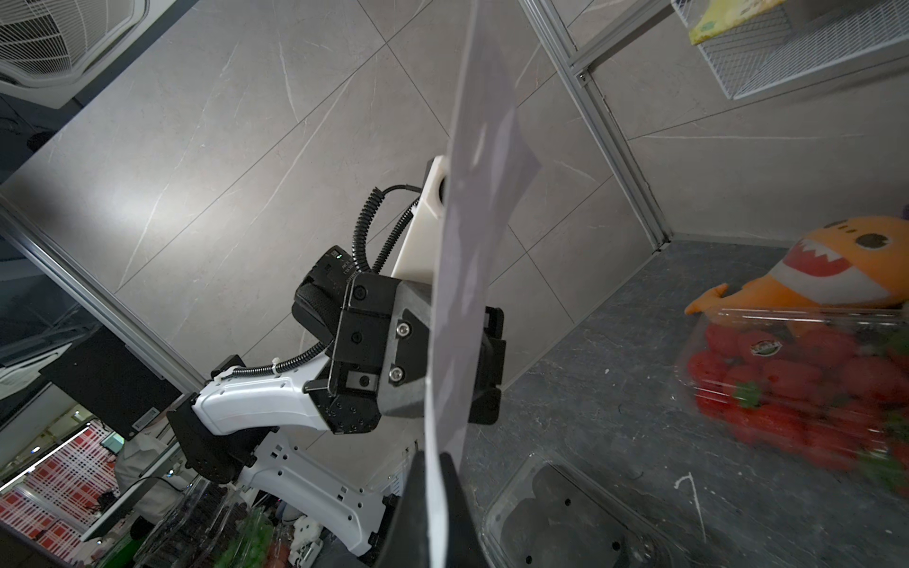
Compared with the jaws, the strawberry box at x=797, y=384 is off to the right.
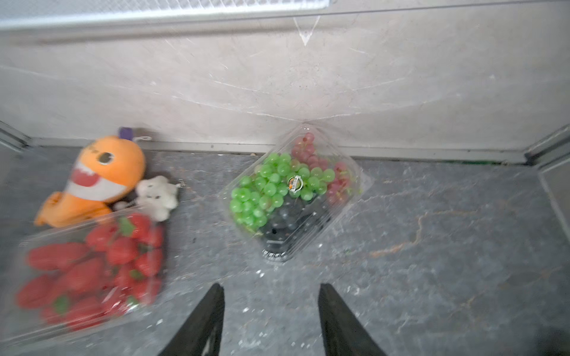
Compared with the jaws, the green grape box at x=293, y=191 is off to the right.
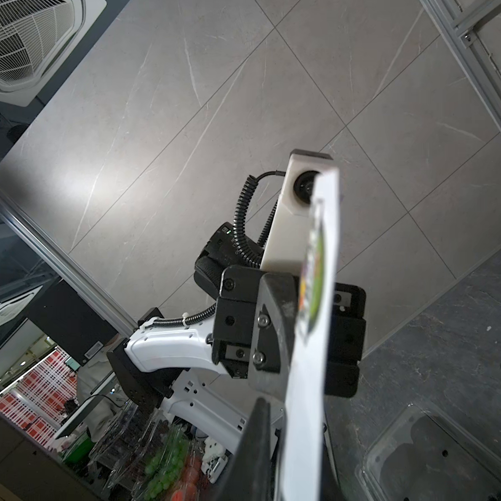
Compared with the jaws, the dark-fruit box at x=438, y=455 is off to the right.
